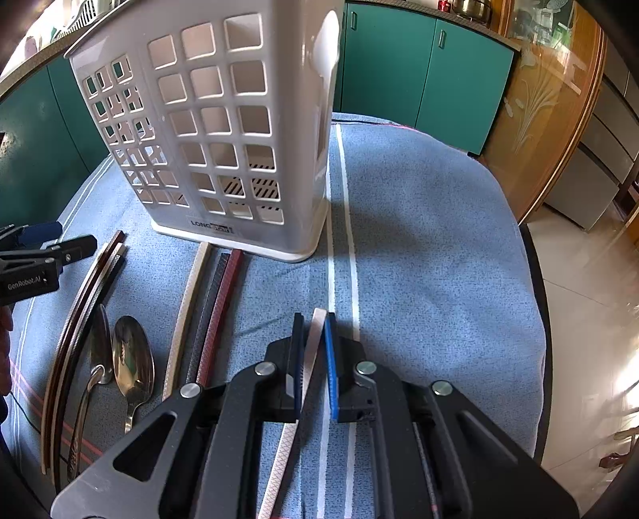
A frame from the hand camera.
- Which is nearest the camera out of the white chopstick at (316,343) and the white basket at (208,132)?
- The white basket
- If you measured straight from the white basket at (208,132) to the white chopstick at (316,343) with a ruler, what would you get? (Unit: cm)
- ~11.3 centimeters
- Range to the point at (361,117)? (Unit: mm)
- ~234 millimeters
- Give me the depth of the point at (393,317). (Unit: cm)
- ~13.1 centimeters
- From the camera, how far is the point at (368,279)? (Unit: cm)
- ~14.3 centimeters
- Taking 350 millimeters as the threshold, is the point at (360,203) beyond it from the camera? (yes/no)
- No
